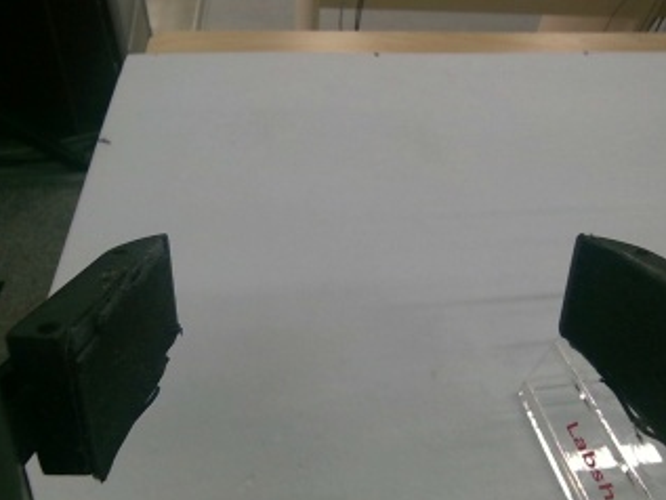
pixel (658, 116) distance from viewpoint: 0.351 meters.
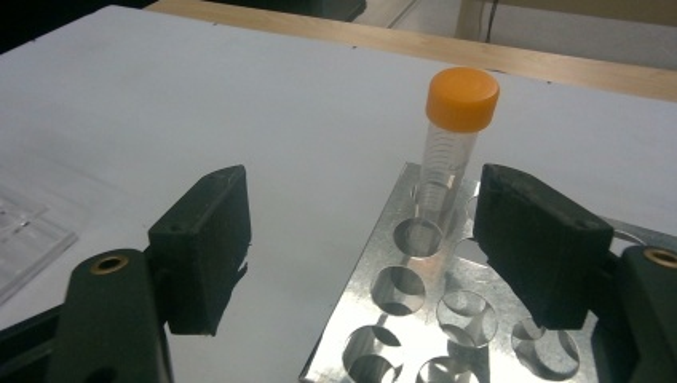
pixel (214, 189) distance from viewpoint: 0.084 meters.
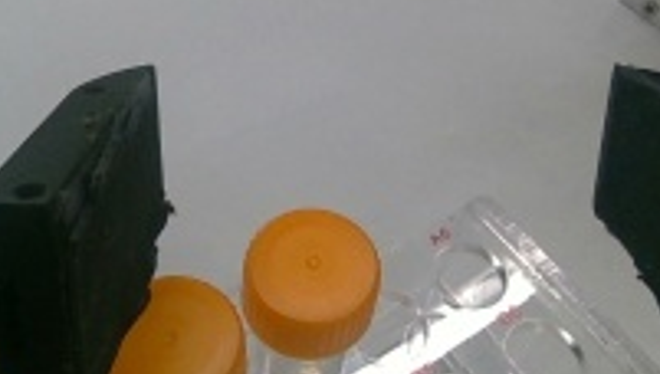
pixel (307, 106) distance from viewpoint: 0.293 meters.
